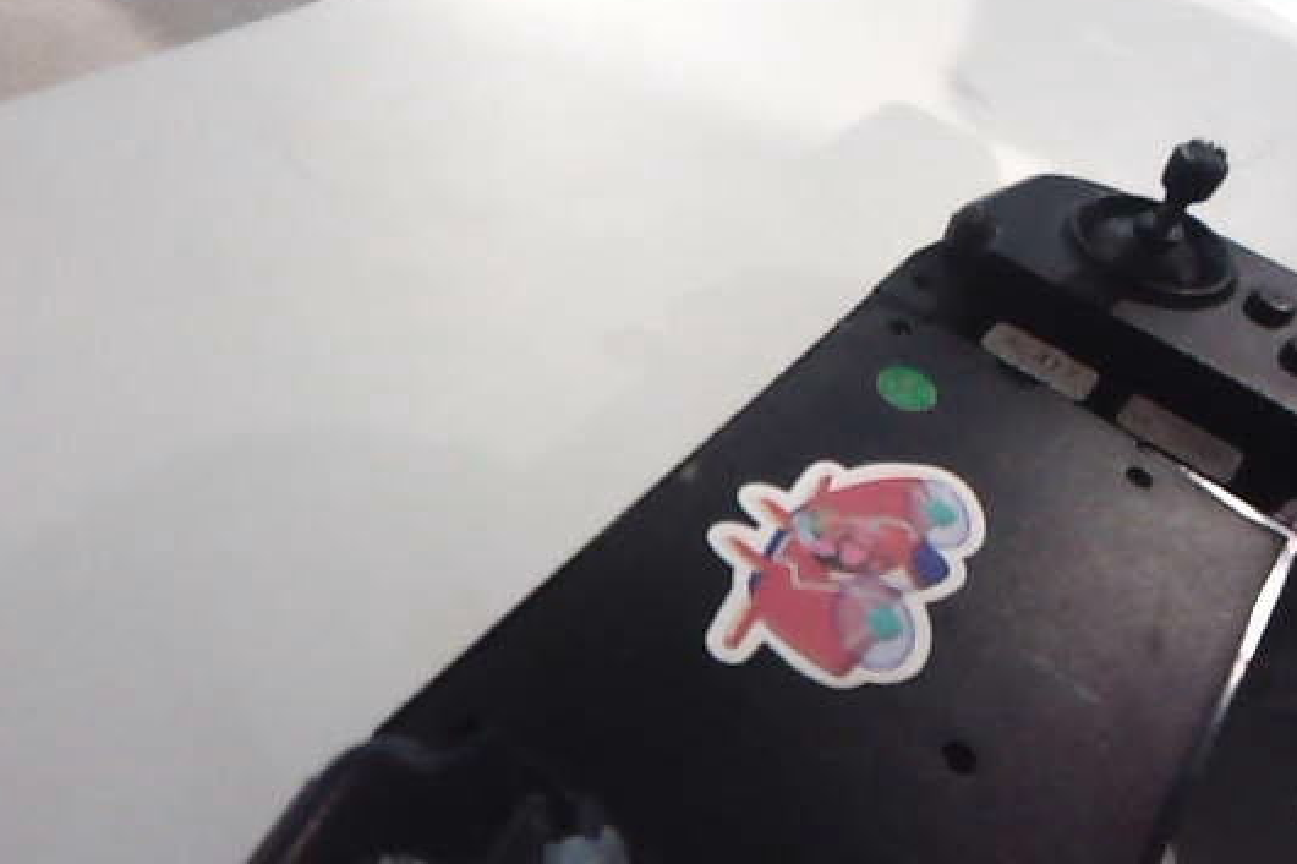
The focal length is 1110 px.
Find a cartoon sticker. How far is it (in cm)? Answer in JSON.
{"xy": [843, 559], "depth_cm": 15.8}
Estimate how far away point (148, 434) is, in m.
0.173
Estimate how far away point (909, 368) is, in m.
0.188
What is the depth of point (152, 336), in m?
0.185
